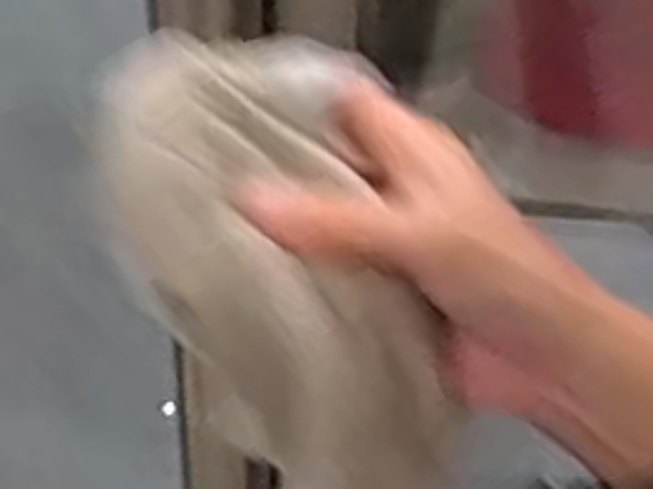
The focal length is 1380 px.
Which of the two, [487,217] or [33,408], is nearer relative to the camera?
[487,217]

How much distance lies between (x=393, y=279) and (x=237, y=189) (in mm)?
58

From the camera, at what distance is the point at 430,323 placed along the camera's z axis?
0.454m

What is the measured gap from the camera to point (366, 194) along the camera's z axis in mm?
461

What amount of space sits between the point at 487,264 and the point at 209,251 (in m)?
0.088

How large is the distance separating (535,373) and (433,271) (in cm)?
5.4

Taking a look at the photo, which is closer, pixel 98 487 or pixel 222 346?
pixel 222 346

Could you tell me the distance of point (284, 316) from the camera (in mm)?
434

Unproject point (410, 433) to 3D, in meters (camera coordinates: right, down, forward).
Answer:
(0.030, 0.066, 0.480)

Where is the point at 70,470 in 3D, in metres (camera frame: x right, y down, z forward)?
(-0.320, 0.284, 1.738)

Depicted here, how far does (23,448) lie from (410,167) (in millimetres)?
1337

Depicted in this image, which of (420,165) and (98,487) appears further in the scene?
(98,487)

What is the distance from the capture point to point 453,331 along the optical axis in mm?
457

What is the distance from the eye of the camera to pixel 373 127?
1.585 ft

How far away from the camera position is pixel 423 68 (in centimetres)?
248.8

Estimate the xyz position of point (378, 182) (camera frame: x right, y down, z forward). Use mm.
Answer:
(18, -21, 469)

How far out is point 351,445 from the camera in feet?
1.489

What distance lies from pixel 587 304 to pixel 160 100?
0.498 ft

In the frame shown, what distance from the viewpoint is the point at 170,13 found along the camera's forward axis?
1.299 m

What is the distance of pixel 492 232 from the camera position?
442 mm
